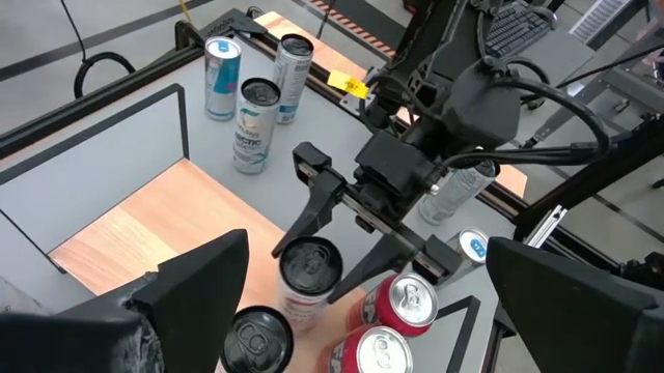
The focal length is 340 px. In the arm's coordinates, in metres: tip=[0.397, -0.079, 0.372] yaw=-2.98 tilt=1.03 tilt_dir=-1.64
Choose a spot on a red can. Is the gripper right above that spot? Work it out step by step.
Red can: at (397, 306)
Where the gripper would land: (267, 348)
Error right in the image ≈ 0.127 m
Error up in the image ≈ 0.053 m
Image right, in the arm's axes = (cos(yaw), sin(yaw)) = (cos(-2.98), sin(-2.98)) = (-0.987, -0.161)
Image up, in the arm's axes = (-sin(yaw), cos(yaw)) = (0.161, -0.987)
Move = error right × image right + error up × image up = 0.127 × (-0.987, -0.161) + 0.053 × (0.161, -0.987) = (-0.117, -0.073) m
New position = tip + move = (0.397, -0.079) + (-0.117, -0.073) = (0.280, -0.152) m
Distance to move = √((-0.117)² + (-0.073)²) = 0.138 m
Lined up (within 0.02 m)? 0.138 ≥ 0.02, so no
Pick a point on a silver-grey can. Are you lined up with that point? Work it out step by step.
Silver-grey can: at (259, 91)
Where the gripper would land: (267, 348)
Error right in the image ≈ -0.040 m
Error up in the image ≈ 0.324 m
Image right, in the arm's axes = (cos(yaw), sin(yaw)) = (cos(-2.98), sin(-2.98)) = (-0.987, -0.161)
Image up, in the arm's axes = (-sin(yaw), cos(yaw)) = (0.161, -0.987)
Move = error right × image right + error up × image up = -0.040 × (-0.987, -0.161) + 0.324 × (0.161, -0.987) = (0.092, -0.313) m
New position = tip + move = (0.397, -0.079) + (0.092, -0.313) = (0.489, -0.392) m
Distance to move = √(0.092² + (-0.313)²) = 0.326 m
Lined up (within 0.02 m)? 0.326 ≥ 0.02, so no
